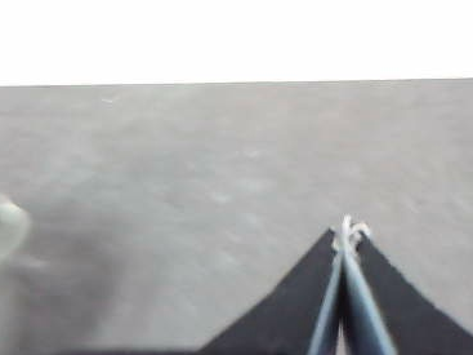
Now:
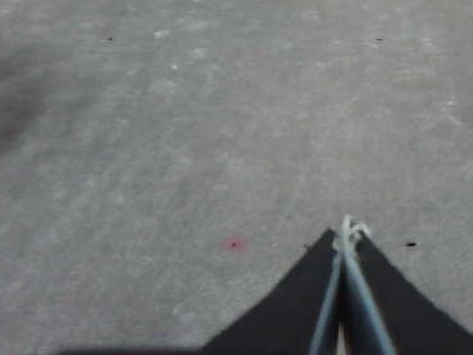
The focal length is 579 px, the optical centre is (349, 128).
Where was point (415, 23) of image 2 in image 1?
[450, 173]
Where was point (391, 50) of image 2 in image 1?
[427, 206]
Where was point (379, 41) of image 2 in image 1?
[416, 195]
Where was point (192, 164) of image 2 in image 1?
hidden
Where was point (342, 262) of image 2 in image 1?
on the gripper
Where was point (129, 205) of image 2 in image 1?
out of view
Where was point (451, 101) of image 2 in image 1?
out of view
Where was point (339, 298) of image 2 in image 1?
on the gripper
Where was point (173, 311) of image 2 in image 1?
out of view
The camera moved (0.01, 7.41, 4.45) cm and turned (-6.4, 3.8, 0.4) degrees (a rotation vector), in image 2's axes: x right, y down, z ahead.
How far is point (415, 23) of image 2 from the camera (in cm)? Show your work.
Match in image 1: (450, 173)
Lens distortion: small
With the camera's turn undone = (450, 173) rotated by (6.4, -3.8, -0.4) degrees = (411, 108)
Disparity in y = 108 − 23 = 85 px
Pixels from centre = 108 − 128 = -20 px
Depth = (focal length × move down − pixels from centre × move ahead) / disparity = (579 × 7.41 − (-20) × 4.45) / 85 = (4290.39 − (-89)) / 85 = 4379.39 / 85 = 51.5 cm
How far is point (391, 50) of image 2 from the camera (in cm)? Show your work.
Match in image 1: (427, 206)
Lens distortion: small
With the camera's turn undone = (427, 206) rotated by (6.4, -3.8, -0.4) degrees = (388, 140)
Disparity in y = 140 − 50 = 90 px
Pixels from centre = 140 − 128 = 12 px
Depth = (focal length × move down − pixels from centre × move ahead) / disparity = (579 × 7.41 − 12 × 4.45) / 90 = (4290.39 − 53.4) / 90 = 4236.99 / 90 = 47.1 cm
